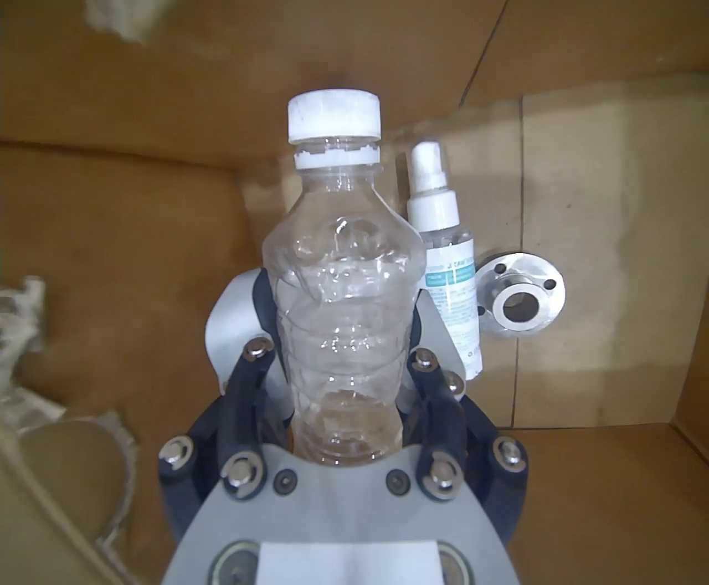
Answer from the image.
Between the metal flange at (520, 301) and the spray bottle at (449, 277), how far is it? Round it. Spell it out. five centimetres
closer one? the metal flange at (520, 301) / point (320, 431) point (320, 431)
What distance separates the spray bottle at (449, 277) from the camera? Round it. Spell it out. fourteen centimetres
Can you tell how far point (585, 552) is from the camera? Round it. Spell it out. eleven centimetres
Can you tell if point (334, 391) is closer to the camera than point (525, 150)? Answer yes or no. yes
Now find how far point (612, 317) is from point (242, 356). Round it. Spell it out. twenty-one centimetres
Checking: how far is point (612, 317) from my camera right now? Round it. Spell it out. sixteen centimetres
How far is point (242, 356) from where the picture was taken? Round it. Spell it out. nine centimetres
